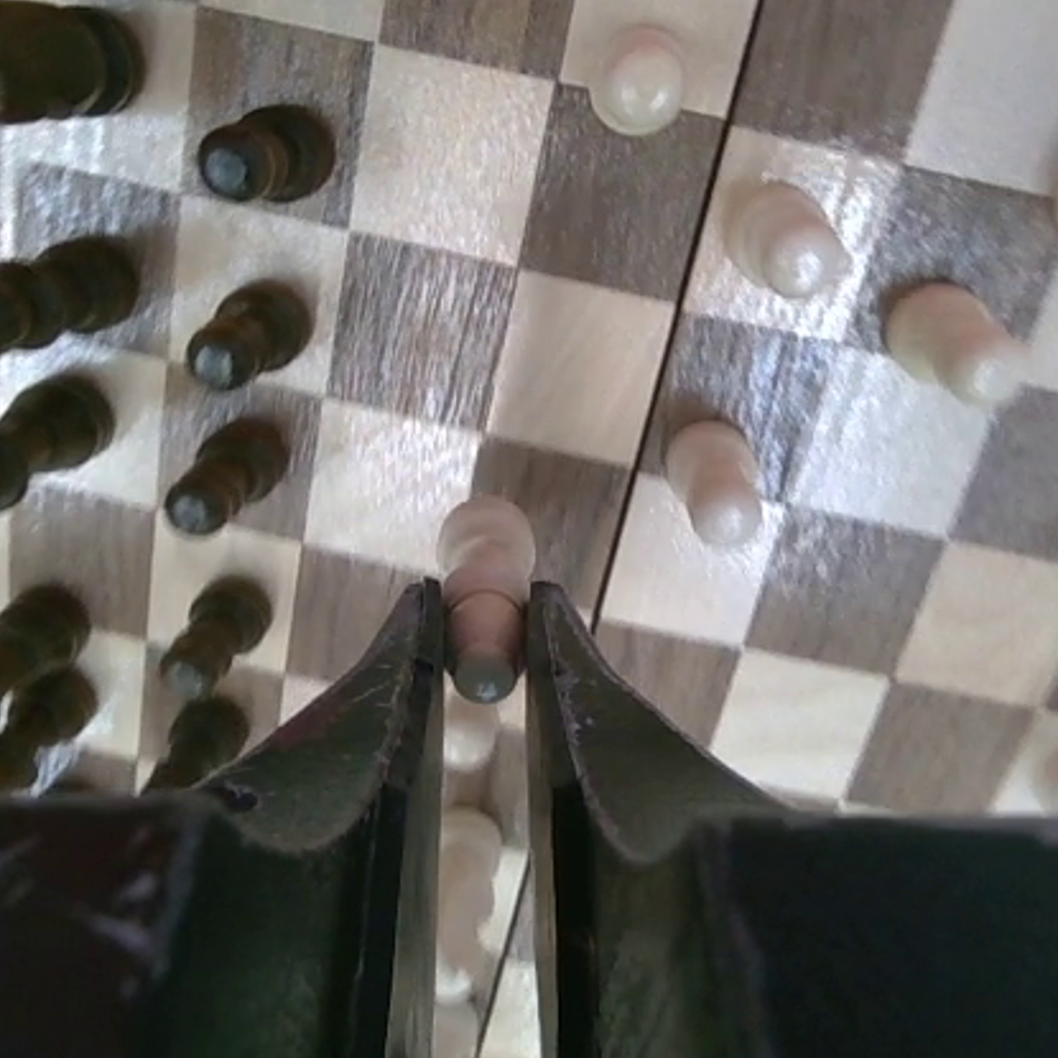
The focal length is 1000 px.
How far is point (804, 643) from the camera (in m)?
0.192
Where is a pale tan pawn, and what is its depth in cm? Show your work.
Pixel: (944, 335)
Edge pixels: (923, 380), (990, 314)
Size in the image = √((990 - 923)² + (380 - 314)²) = 94 px
True size ≈ 1.4 cm
Depth = focal length × true size / size in the image = 1000 × 1.4 / 94 = 14.9 cm
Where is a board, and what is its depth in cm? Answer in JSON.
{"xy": [521, 284], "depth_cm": 17.2}
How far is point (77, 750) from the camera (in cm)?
21.8
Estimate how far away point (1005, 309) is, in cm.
16.6
